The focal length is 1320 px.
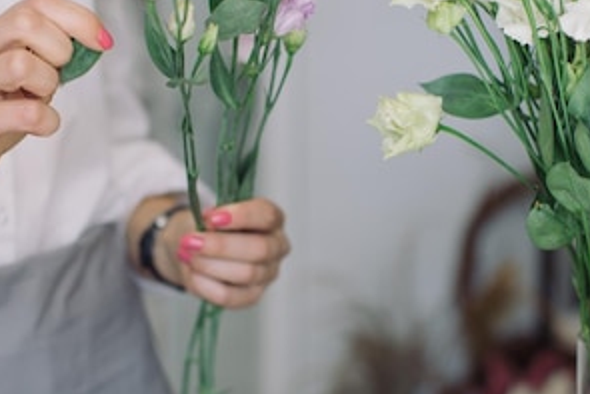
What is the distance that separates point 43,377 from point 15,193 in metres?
0.15

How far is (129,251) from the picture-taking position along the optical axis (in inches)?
47.6

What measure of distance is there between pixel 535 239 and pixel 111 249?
0.55 m

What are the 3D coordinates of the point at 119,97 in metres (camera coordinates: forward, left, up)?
(1.29, 0.17, 0.10)

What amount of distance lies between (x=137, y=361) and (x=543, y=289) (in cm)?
134

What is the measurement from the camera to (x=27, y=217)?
111 cm

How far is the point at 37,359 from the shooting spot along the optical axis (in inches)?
42.2

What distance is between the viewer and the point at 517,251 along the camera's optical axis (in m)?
2.41

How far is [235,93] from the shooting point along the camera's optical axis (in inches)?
32.5

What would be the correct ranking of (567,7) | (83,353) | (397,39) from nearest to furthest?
(567,7), (83,353), (397,39)

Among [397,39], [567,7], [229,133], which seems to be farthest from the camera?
[397,39]

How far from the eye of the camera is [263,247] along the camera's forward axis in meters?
1.02

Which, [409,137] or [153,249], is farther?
[153,249]

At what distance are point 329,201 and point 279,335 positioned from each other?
0.89 ft

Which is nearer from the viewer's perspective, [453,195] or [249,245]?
[249,245]

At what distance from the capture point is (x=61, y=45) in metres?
0.73

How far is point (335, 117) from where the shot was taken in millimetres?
2408

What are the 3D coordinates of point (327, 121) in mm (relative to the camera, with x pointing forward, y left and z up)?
(2406, -58, 137)

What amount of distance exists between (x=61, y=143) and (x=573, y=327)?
4.35 ft

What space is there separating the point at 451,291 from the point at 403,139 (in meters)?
1.73

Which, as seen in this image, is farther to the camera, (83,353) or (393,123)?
(83,353)

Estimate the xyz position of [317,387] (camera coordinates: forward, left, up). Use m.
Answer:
(2.46, -0.04, -0.36)

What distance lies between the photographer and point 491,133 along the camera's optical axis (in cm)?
230
